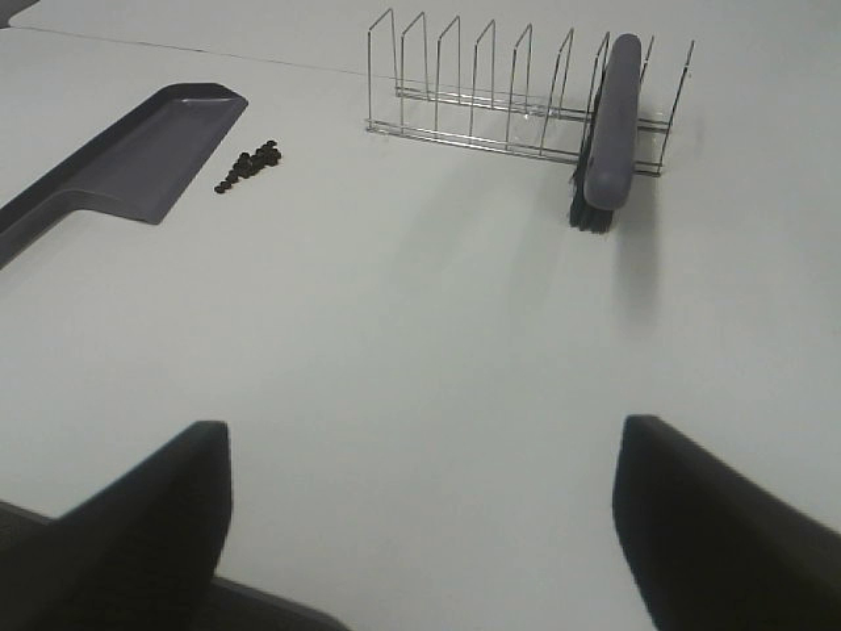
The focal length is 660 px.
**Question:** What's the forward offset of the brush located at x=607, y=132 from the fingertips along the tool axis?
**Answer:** 33.8 centimetres.

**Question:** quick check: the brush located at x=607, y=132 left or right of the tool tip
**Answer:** Right.

